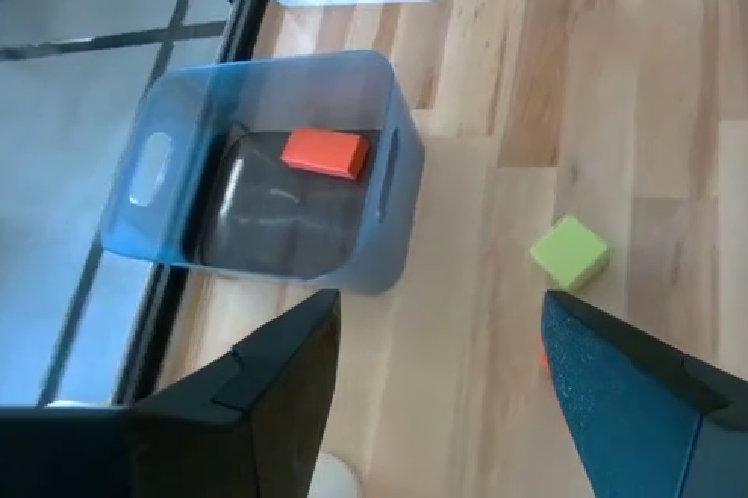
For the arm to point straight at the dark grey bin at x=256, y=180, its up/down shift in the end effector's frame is 4.2 cm down.
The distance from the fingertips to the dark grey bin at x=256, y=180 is 31.9 cm.
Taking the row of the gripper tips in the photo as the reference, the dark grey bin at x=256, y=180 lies above it.
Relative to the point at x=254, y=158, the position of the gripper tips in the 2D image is lower.
